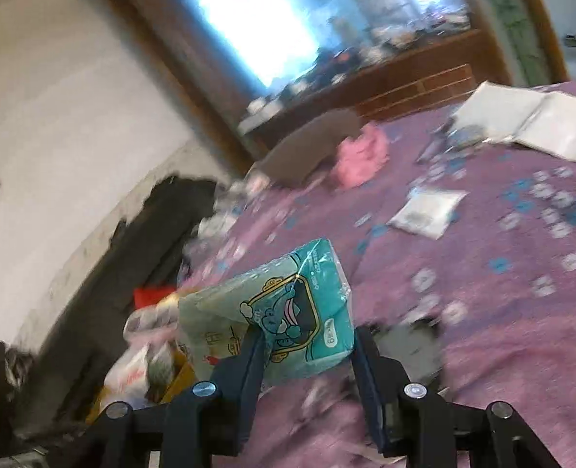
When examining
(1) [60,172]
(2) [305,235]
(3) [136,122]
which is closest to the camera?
(2) [305,235]

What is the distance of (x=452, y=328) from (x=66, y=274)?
157.0cm

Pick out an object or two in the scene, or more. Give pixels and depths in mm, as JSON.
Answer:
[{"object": "teal tissue pack", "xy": [272, 309], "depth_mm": 119}, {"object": "purple flowered bed", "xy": [528, 358], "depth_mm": 139}, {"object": "pink cloth", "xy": [361, 154], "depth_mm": 504}]

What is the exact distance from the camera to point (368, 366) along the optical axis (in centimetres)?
9.0

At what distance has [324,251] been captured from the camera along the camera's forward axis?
12.9 cm

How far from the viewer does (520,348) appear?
0.15 meters

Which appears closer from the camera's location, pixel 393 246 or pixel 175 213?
pixel 393 246

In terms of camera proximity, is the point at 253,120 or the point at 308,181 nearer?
the point at 308,181

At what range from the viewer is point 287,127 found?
133.4 centimetres

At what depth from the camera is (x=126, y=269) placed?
1.22m

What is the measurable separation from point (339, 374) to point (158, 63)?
1803 millimetres

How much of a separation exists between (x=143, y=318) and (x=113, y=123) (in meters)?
1.56

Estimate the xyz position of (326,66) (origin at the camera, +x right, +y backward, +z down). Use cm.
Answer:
(15.5, -113.2, -72.5)

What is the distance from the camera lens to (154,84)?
164.9cm

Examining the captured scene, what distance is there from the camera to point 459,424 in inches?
2.36

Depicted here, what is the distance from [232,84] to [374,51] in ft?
2.71

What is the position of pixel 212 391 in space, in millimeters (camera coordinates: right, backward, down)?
(-23, -76, 46)

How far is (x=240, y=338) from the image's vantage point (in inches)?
4.79
